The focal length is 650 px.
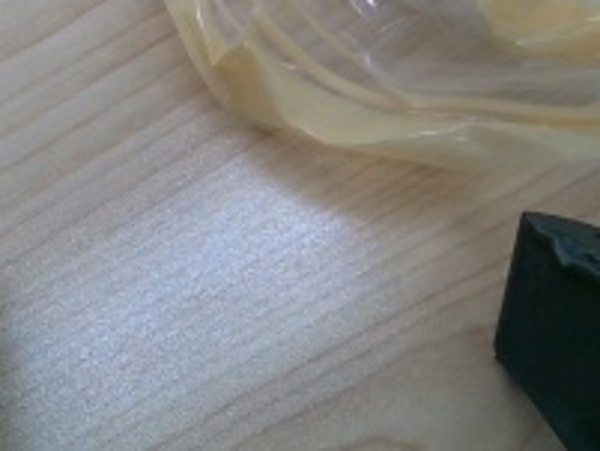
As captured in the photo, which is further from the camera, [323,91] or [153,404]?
[323,91]

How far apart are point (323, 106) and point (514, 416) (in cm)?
5.9

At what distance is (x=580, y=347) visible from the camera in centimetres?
8.4

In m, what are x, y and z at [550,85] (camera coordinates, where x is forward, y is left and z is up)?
(0.136, -0.047, 0.027)

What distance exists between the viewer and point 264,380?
101 millimetres

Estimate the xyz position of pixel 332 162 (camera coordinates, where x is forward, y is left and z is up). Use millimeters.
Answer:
(122, -5, 11)

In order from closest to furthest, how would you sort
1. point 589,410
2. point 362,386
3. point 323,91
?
point 589,410 → point 362,386 → point 323,91

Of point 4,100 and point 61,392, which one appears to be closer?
point 61,392

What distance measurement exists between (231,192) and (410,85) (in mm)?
43

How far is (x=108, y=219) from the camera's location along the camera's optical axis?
0.359 feet

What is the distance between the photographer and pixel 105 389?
0.096 metres

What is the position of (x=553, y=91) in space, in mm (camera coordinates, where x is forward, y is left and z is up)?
(136, -48, 26)

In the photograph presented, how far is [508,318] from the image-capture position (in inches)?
3.91

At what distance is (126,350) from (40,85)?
56 millimetres

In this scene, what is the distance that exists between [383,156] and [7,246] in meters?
0.069

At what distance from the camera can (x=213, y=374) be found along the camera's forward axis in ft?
0.329

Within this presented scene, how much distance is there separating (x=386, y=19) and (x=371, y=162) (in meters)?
0.036

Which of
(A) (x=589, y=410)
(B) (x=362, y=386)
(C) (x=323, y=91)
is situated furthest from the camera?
(C) (x=323, y=91)

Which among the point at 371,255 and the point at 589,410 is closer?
the point at 589,410

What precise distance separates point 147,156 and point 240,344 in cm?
3.9

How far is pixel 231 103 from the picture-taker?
11.9cm

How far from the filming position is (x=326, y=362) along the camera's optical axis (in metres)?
0.104

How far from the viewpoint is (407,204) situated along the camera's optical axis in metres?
0.120
